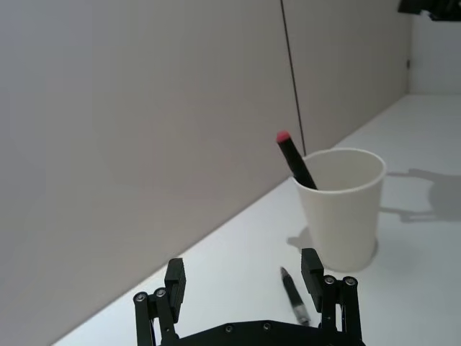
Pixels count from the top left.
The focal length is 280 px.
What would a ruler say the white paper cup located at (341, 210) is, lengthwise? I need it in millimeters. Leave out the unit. 133
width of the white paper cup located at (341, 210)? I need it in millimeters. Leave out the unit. 73
